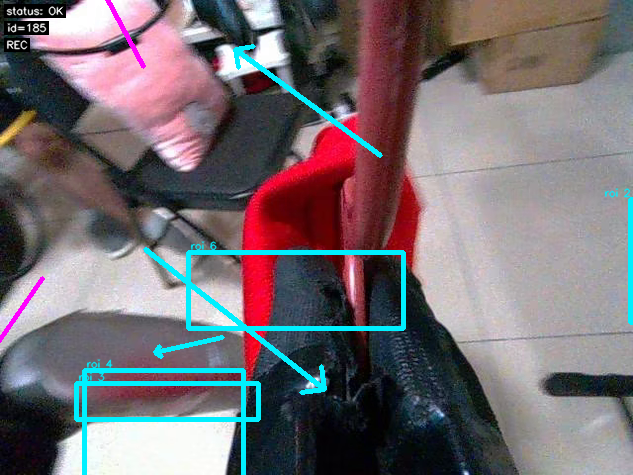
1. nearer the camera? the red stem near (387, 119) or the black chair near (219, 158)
The red stem
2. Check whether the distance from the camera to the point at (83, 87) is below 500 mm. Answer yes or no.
No
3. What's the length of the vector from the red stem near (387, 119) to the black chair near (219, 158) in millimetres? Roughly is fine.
Approximately 870 mm
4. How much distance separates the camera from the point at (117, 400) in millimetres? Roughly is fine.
Approximately 328 mm
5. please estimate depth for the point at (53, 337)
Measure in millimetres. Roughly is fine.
Approximately 318 mm
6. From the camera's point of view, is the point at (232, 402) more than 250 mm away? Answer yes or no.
Yes
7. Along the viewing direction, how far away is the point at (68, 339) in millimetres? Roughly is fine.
Approximately 320 mm
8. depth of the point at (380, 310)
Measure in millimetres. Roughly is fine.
Approximately 70 mm
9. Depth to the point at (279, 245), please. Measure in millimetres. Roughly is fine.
Approximately 125 mm
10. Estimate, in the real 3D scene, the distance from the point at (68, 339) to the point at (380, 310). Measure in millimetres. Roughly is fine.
Approximately 334 mm
